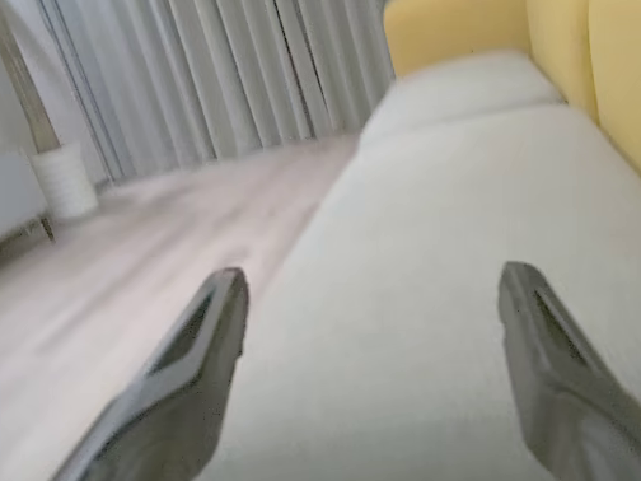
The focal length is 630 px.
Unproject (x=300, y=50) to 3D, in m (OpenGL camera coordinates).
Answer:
(-0.110, 1.087, -3.586)

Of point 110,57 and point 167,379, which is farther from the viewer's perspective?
point 110,57

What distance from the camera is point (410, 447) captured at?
52.1cm

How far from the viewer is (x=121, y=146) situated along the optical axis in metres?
4.043

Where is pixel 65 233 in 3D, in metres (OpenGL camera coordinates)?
(-1.253, 0.035, -3.181)

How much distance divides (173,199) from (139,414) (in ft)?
10.756

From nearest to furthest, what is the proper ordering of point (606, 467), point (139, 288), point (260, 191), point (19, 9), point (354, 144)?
point (606, 467)
point (139, 288)
point (260, 191)
point (354, 144)
point (19, 9)

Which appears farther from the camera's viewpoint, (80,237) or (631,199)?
(80,237)

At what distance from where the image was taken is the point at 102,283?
7.407 feet

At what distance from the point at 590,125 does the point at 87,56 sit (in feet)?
11.250

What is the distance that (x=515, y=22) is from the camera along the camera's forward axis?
245.1 centimetres

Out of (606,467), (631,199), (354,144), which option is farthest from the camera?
(354,144)

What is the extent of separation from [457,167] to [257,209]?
162.3cm

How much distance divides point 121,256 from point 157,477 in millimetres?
2547

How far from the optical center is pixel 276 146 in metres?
3.816

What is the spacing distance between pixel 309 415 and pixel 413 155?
2.526 ft

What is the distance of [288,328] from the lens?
69.8cm

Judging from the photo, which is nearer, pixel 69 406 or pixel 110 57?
pixel 69 406

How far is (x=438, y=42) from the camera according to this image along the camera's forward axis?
2694 millimetres

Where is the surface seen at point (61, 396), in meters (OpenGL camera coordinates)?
(-0.610, -0.369, -1.524)

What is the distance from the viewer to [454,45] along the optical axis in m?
2.649

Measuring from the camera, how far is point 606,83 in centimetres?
119.8

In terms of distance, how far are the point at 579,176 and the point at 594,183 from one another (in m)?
0.044
